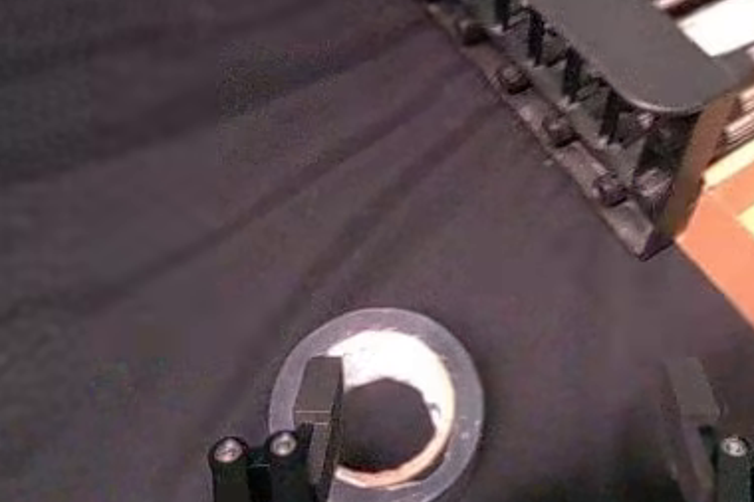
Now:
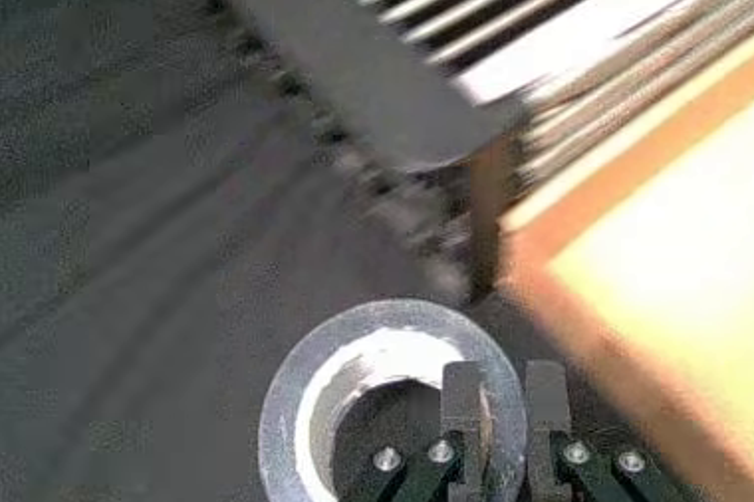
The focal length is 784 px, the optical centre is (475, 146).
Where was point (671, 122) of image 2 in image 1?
out of view
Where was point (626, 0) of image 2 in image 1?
out of view
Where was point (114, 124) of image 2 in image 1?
[303, 57]
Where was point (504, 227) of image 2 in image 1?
[707, 180]
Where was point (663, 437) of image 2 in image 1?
out of view
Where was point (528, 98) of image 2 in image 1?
[752, 57]
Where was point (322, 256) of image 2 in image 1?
[503, 198]
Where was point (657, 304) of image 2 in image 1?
out of view
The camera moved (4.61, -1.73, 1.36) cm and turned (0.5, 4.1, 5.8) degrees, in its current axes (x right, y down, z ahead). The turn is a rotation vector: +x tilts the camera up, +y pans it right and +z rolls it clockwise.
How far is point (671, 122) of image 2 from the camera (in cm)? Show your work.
In image 1: out of view, so can't triangulate
Depth ≈ 27.1 cm
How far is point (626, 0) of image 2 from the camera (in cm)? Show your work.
In image 1: out of view, so can't triangulate
Depth ≈ 24.1 cm
